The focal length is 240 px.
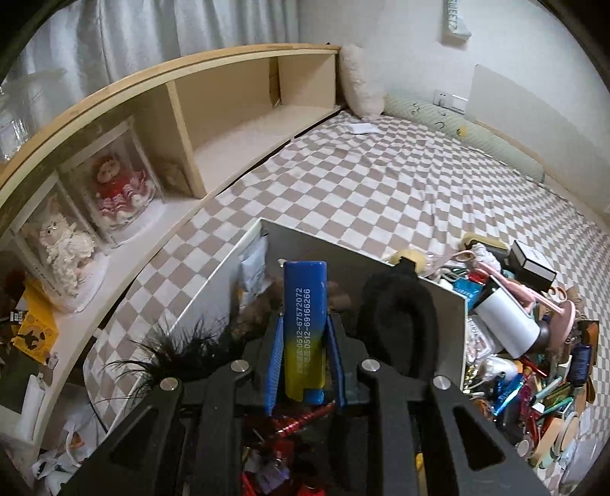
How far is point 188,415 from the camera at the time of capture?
6.2 cm

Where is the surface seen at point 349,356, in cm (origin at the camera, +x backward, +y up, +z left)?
(-8.6, -3.7, -1.8)

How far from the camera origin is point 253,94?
705 millimetres

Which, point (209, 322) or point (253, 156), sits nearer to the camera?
point (209, 322)

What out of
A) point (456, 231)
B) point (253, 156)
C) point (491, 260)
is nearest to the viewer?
point (491, 260)

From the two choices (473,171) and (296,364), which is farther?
(473,171)

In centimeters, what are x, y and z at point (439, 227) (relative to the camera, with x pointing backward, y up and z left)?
(-44.0, 7.5, -29.4)

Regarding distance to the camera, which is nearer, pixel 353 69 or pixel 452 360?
pixel 452 360

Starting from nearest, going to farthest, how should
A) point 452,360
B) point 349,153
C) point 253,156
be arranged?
1. point 452,360
2. point 253,156
3. point 349,153

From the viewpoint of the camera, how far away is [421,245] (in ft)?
1.350

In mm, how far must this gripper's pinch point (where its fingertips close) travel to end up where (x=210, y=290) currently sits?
119

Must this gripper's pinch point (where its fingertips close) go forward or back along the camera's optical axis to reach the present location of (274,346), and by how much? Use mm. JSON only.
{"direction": "back", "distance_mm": 34}

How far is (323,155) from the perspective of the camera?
1.880 feet

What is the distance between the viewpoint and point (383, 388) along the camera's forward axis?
0.066m

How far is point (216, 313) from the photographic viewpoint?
22.8cm

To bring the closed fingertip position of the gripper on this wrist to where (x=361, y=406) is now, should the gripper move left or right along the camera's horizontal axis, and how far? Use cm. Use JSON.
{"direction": "right", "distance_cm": 2.0}

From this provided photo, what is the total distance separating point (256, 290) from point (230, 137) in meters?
0.586

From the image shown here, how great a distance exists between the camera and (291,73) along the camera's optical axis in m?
0.723

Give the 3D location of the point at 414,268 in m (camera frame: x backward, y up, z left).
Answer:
(-0.225, -0.006, -0.117)

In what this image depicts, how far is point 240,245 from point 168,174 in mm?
304

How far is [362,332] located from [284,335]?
0.269 feet

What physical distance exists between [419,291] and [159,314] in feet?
1.122

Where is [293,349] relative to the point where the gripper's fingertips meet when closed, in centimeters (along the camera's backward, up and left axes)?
(1.5, -1.0, 0.4)

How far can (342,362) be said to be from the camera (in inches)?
3.23

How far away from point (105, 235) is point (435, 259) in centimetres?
62.3

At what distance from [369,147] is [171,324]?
0.669m

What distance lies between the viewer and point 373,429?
0.053m
